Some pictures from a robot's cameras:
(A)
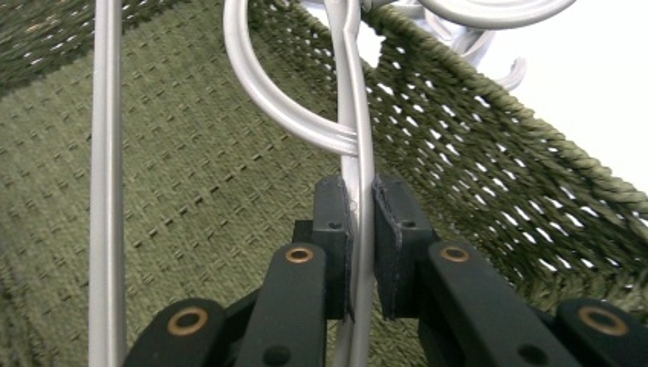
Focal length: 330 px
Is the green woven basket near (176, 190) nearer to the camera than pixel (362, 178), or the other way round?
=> pixel (362, 178)
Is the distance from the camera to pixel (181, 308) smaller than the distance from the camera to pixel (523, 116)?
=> yep
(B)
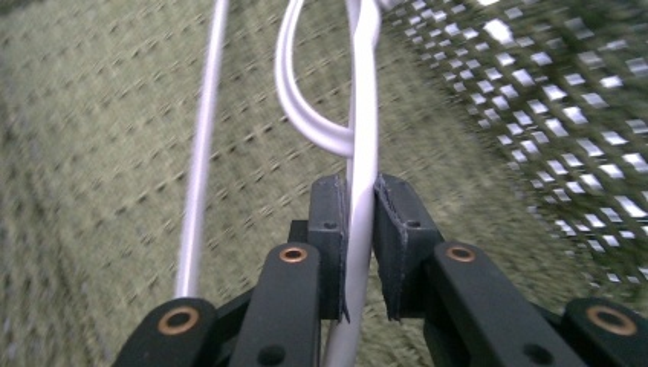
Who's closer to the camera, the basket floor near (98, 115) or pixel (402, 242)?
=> pixel (402, 242)
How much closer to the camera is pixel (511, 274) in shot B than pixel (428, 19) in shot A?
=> 0.120 meters
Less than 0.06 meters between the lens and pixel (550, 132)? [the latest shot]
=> nope
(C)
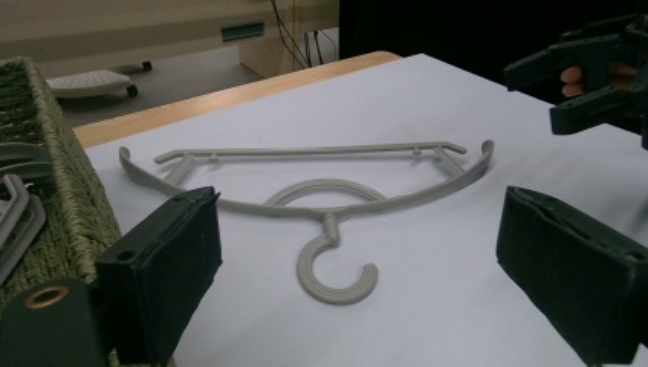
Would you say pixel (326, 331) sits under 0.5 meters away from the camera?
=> yep
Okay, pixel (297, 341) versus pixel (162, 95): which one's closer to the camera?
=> pixel (297, 341)
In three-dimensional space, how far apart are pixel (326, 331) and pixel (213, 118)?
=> about 0.317 meters
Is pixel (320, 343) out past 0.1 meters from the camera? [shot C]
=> yep
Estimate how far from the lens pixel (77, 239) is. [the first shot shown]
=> about 0.221 meters
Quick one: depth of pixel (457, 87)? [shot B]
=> about 0.204 meters
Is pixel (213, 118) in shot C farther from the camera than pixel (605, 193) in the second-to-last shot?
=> yep
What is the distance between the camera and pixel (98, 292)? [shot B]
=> about 0.179 meters
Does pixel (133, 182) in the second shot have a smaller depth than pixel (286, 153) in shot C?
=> yep
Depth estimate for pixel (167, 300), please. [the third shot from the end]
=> about 0.208 meters
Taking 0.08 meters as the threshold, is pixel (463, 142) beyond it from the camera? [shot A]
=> yep
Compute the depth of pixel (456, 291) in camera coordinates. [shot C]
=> about 0.259 meters
